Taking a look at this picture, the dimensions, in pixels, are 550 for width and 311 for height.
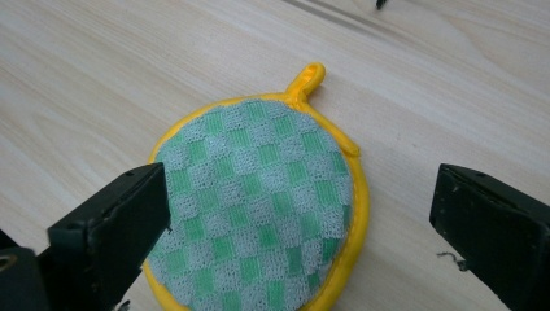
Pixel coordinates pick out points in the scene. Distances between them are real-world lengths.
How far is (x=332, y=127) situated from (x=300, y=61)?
0.06 meters

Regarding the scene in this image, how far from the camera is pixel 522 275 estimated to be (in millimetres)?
62

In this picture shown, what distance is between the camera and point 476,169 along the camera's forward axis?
0.497ft

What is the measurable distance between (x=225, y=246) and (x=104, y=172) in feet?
0.33

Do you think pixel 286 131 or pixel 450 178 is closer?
pixel 450 178

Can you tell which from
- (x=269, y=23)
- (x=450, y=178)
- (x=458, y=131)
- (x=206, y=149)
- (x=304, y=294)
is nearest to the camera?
(x=450, y=178)

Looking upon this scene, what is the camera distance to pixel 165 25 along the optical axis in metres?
0.20

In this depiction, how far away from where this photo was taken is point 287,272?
0.12 meters

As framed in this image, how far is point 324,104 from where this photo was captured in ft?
0.56

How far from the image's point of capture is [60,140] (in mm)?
183

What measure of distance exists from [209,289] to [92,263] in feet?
0.24

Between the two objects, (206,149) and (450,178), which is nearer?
(450,178)

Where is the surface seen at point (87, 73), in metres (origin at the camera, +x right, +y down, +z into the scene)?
(-0.130, -0.057, 0.195)

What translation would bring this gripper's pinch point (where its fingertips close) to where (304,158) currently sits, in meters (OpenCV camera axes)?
(0.005, -0.005, 0.019)

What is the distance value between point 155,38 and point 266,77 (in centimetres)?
8.7

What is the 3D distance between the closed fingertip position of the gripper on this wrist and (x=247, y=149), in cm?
3.3

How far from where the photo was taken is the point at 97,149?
17.8 centimetres

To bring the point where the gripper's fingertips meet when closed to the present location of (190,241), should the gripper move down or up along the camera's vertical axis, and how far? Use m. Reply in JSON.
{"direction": "down", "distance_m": 0.033}

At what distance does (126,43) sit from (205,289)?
0.573 ft

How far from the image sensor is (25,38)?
0.21 metres

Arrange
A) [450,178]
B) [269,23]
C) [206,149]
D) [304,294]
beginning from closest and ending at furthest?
1. [450,178]
2. [304,294]
3. [206,149]
4. [269,23]

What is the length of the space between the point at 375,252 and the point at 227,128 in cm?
9.9

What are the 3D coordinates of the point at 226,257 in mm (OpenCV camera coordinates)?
(-21, 45, 125)

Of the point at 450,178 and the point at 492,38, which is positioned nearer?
the point at 450,178

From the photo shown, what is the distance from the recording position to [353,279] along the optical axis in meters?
0.14

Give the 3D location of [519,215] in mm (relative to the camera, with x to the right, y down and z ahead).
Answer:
(53, 13, 61)

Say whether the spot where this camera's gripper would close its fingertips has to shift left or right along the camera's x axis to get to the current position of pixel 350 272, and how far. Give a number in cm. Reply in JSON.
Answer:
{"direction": "right", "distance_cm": 2.7}
